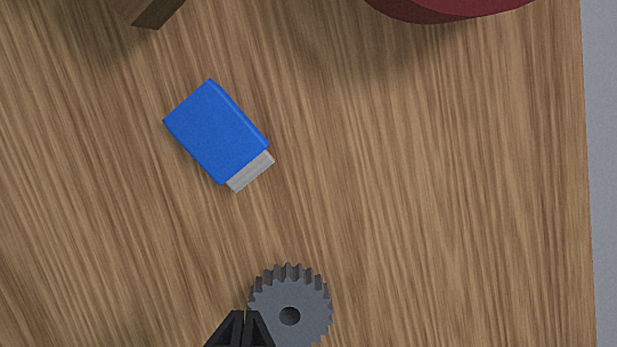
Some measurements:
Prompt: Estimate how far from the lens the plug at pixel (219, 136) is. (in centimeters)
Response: Roughly 19.9cm.

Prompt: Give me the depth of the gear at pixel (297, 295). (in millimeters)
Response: It's about 214mm away.

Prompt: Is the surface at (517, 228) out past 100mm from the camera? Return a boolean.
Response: true

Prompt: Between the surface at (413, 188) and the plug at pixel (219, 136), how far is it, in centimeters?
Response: My estimate is 9.9cm.

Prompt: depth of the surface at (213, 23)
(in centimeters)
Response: 19.2cm, roughly.

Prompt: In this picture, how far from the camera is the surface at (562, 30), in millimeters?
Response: It's 202mm away.

